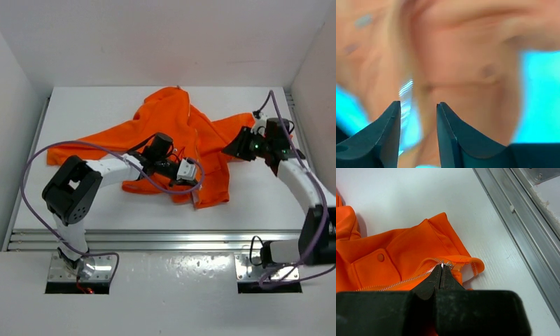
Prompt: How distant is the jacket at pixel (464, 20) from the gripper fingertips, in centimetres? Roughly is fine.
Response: 15

